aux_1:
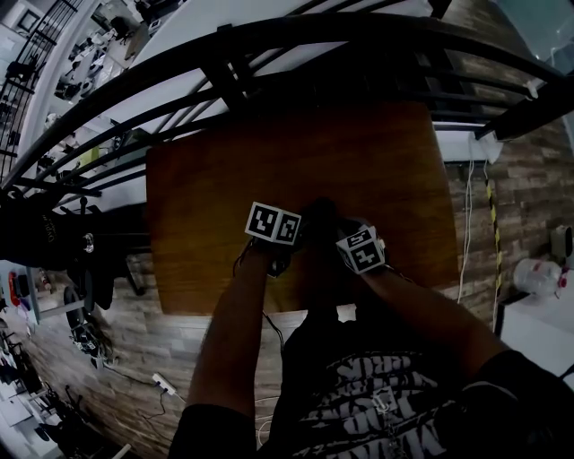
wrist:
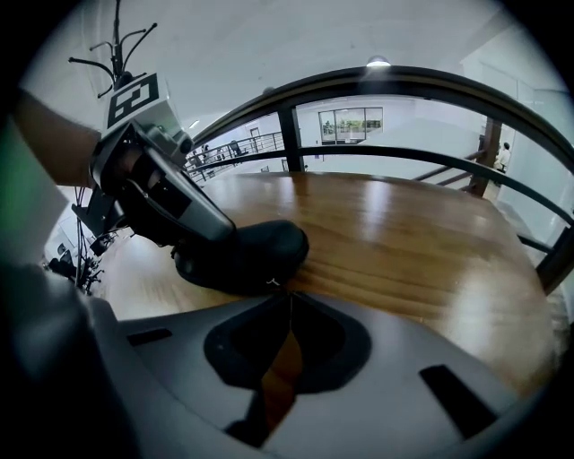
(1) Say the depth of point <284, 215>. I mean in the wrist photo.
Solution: ~23.5 centimetres
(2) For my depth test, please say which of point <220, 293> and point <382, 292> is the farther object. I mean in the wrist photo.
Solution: Point <220, 293>
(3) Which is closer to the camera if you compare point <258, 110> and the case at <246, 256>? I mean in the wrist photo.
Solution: The case at <246, 256>
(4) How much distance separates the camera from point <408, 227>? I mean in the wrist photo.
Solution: ~15.2 centimetres
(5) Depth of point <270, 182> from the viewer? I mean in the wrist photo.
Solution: ~40.0 centimetres
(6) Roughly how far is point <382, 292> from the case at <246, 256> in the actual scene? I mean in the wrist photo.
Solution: ~12.5 centimetres
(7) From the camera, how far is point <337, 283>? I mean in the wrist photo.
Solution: ~12.1 centimetres
